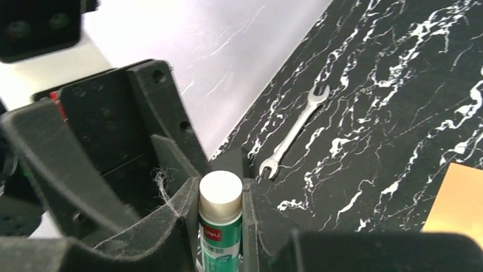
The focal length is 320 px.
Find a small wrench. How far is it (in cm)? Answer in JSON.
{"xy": [314, 99], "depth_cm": 65.2}
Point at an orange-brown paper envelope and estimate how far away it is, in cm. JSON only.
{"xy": [482, 199], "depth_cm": 41.1}
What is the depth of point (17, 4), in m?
0.131
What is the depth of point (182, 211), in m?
0.101
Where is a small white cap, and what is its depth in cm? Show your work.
Position in the image: (221, 183)
Edge pixels: (200, 197), (241, 197)
Size in the image = 241 − 200 = 41 px
Actual size ≈ 1.5 cm
Distance from the camera = focal length × actual size ÷ size in the image = 320 × 1.5 ÷ 41 = 11.7 cm
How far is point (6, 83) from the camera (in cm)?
15.3
